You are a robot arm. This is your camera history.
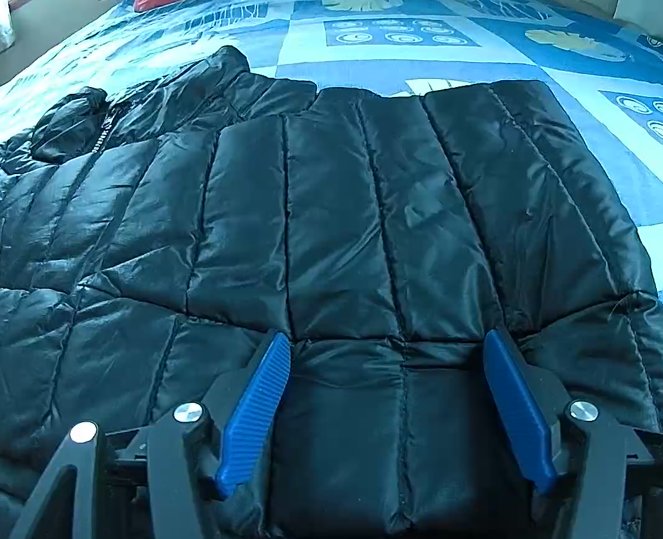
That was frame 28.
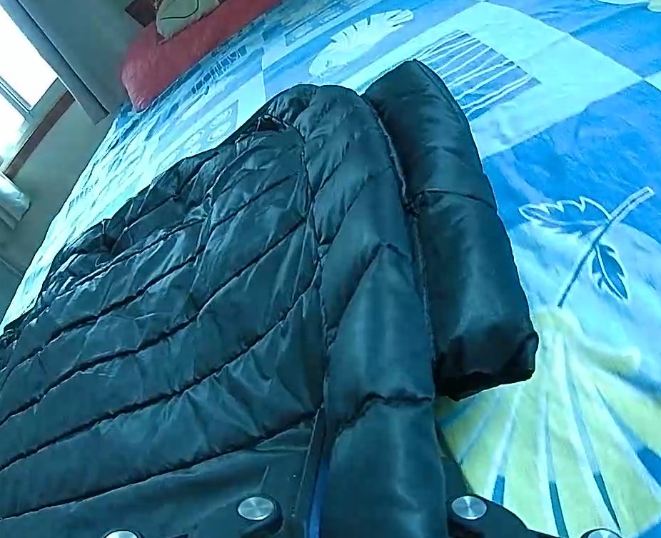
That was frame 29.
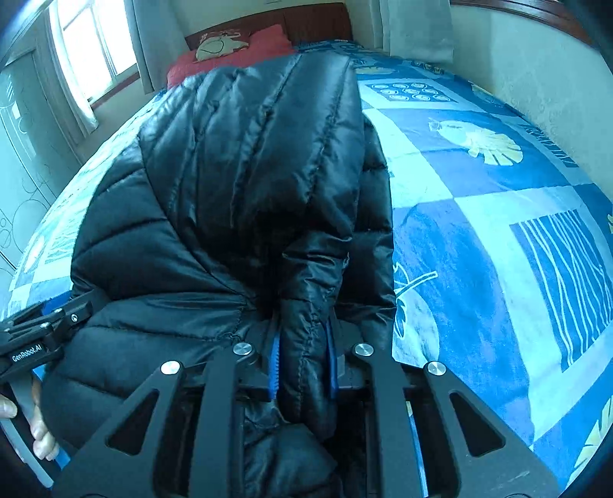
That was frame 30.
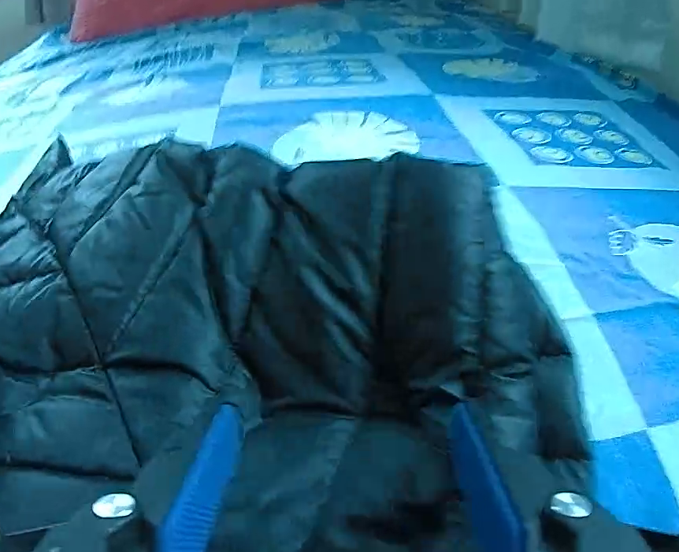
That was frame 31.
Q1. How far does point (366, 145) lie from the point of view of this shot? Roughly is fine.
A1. 448 millimeters, roughly.

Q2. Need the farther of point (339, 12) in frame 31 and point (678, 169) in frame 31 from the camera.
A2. Probably point (339, 12) in frame 31.

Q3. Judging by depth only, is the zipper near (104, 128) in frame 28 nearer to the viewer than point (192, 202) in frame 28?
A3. no

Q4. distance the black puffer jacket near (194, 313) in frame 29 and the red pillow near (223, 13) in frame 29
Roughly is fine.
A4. Approximately 1391 millimeters.

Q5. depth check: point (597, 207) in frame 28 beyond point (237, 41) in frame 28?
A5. no

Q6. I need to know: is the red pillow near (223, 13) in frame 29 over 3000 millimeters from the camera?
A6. no

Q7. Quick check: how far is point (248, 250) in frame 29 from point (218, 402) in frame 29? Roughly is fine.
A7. Around 65 millimeters, point to point.

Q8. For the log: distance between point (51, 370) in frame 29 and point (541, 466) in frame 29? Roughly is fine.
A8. approx 248 millimeters

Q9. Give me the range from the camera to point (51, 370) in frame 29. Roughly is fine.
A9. 213 millimeters from the camera.

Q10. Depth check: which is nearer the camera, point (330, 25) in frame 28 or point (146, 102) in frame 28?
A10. It's point (146, 102) in frame 28.

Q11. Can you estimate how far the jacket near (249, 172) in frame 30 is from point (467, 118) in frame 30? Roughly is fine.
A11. Close to 402 millimeters.

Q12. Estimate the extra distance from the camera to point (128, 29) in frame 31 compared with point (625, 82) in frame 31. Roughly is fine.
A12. About 507 millimeters.

